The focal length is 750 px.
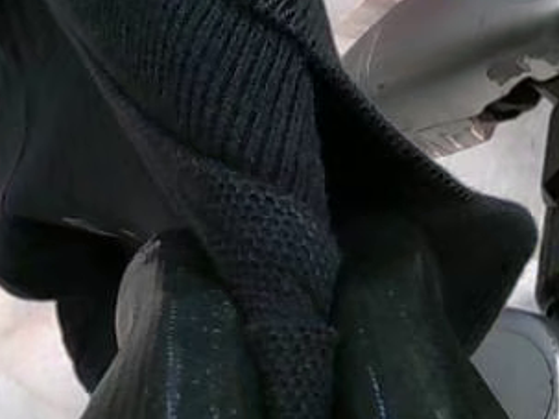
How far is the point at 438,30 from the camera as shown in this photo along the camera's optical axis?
16.05 inches

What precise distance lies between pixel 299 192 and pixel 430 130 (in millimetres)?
383

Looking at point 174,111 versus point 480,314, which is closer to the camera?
point 174,111

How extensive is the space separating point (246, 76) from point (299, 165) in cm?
1.0

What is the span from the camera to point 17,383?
91.8 cm

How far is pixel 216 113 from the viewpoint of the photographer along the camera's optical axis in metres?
0.075

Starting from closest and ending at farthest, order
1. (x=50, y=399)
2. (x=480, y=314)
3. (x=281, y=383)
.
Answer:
(x=281, y=383)
(x=480, y=314)
(x=50, y=399)

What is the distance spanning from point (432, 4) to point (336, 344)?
0.377 metres

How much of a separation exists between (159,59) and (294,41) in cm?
1.4

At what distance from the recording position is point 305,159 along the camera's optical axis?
0.245 ft

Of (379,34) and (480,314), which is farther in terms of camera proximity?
(379,34)

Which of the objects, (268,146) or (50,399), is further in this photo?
(50,399)

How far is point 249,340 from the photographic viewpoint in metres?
0.066

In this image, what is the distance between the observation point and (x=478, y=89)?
0.403 meters

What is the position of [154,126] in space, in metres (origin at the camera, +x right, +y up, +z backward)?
(-0.013, 0.009, -0.079)

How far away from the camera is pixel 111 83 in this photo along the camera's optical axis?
0.277ft

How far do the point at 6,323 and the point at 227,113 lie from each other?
954mm

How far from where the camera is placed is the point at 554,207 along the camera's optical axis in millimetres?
313

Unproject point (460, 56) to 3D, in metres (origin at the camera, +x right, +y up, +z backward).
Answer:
(0.092, 0.079, -0.396)

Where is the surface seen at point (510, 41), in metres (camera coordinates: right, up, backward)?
(0.110, 0.081, -0.372)

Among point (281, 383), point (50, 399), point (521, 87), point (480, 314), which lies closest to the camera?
point (281, 383)

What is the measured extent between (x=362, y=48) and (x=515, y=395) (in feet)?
0.862

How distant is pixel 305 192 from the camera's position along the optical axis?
7.4 cm
